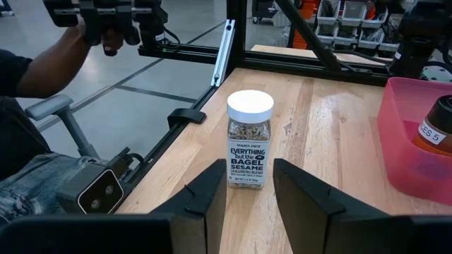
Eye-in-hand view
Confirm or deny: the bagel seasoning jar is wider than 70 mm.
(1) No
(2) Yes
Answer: 1
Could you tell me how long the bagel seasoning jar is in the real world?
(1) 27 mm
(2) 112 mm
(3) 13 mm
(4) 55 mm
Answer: 2
